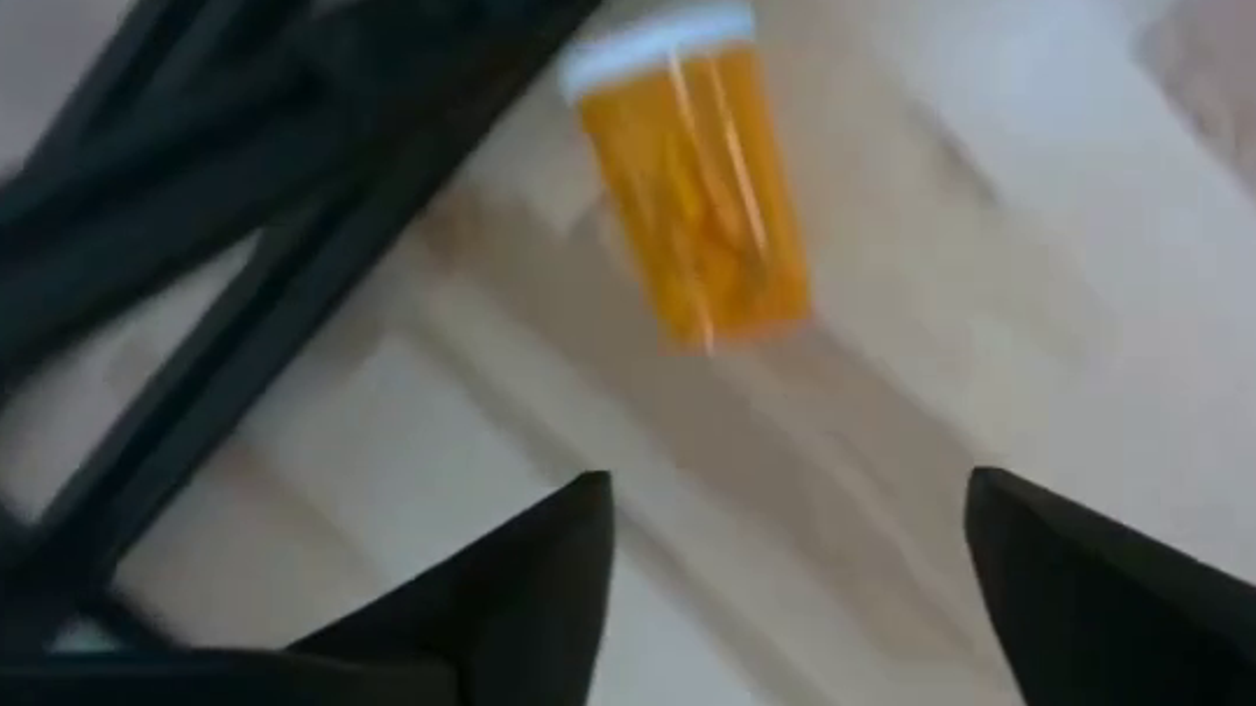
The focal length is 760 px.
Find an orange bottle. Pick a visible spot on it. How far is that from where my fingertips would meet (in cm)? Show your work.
Where the fingertips would meet: pixel (790, 504), depth ≈ 11.0 cm
Orange bottle: pixel (693, 168), depth ≈ 17.2 cm
Forward = object depth - fingertip depth = 17.2 - 11.0 = 6.2 cm
Right of the fingertips ≈ -1.6 cm
Down from the fingertips ≈ -6.6 cm
Distance = √(forward² + right² + down²) = √(6.2² + (-1.6)² + (-6.6)²) = 9.2 cm
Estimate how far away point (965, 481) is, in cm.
21.4
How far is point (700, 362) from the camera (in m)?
0.212
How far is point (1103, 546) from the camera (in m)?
0.078
